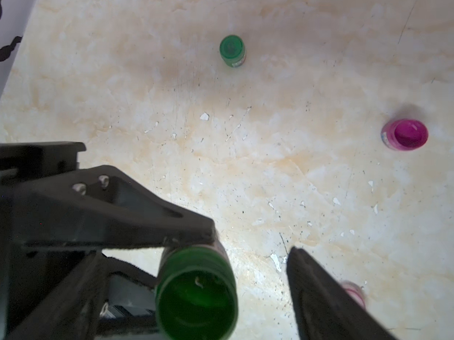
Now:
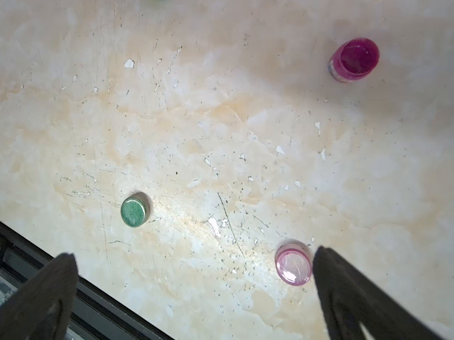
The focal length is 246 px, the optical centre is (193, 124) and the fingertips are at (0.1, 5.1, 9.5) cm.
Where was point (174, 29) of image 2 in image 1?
[245, 92]
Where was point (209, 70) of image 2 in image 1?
[274, 128]
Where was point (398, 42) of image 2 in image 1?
[442, 120]
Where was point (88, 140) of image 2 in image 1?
[165, 176]
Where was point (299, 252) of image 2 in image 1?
[354, 292]
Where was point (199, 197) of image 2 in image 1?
[263, 235]
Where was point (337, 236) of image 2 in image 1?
[388, 282]
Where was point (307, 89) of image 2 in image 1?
[362, 152]
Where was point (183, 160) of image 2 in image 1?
[249, 201]
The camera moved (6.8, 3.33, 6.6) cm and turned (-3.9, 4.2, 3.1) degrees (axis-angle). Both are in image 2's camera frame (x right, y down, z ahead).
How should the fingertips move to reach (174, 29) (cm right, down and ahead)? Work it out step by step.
In image 1: (245, 92)
Lens distortion: small
Without the rotation = (245, 92) rotated by (3.9, -4.2, -3.1) degrees = (225, 73)
Shift in x = 225 - 174 = 51 px
Pixels from centre = 225 - 193 = 32 px
Depth = (focal length * move right - pixels from centre * move ahead) / shift = (246 * 6.8 - 32 * 6.6) / 51 = (1672.8 - 211.2) / 51 = 1461.6 / 51 = 28.7 cm
Right of the camera ~ -2.2 cm
Down from the camera ~ -10.3 cm
Offset = (right, down, depth) - fingertips = (-2.2, -10.3, 28.7) - (0.1, 5.1, 9.5) = (-2.3, -15.4, 19.2) cm
Would closing now pinch that exact spot? no
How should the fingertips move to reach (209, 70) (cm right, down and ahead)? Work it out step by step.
In image 1: (274, 128)
Lens distortion: small
Without the rotation = (274, 128) rotated by (3.9, -4.2, -3.1) degrees = (254, 108)
Shift in x = 254 - 209 = 45 px
Pixels from centre = 254 - 193 = 61 px
Depth = (focal length * move right - pixels from centre * move ahead) / shift = (246 * 6.8 - 61 * 6.6) / 45 = (1672.8 - 402.6) / 45 = 1270.2 / 45 = 28.2 cm
Right of the camera ~ 1.8 cm
Down from the camera ~ -5.8 cm
Offset = (right, down, depth) - fingertips = (1.8, -5.8, 28.2) - (0.1, 5.1, 9.5) = (1.7, -10.9, 18.7) cm
Would closing now pinch that exact spot? no
